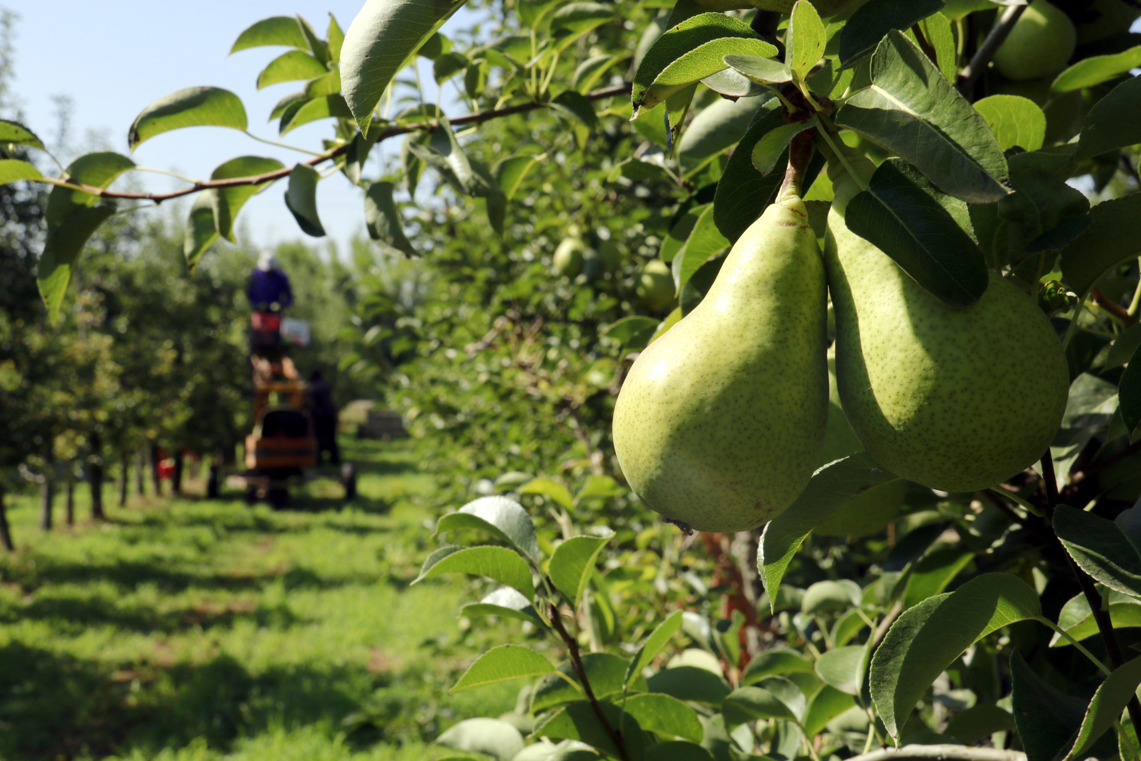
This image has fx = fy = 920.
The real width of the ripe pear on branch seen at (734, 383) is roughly 6.6 cm.
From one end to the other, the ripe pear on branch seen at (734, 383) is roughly 13.5 cm.
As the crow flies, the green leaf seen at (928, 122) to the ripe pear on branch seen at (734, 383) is 9.8 cm.
